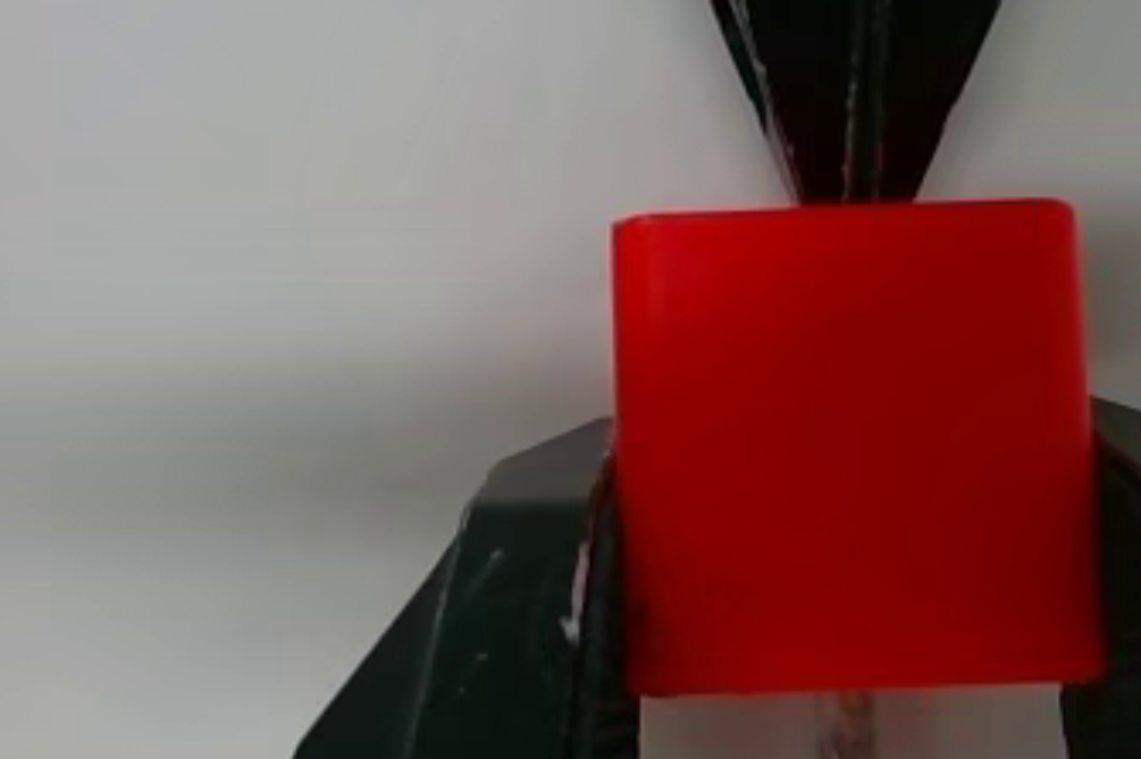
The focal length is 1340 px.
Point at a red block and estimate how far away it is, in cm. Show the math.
Location: (853, 396)
Edge pixels: (846, 205), (864, 685)
Size in pixels = sqrt((864 - 846)^2 + (685 - 205)^2) = 480 px
Physical size: about 2.8 cm
Distance = focal length * physical size / size in pixels = 1340 * 2.8 / 480 = 7.8 cm
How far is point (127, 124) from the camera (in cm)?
10.9
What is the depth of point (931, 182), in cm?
10.6
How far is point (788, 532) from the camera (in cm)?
7.8
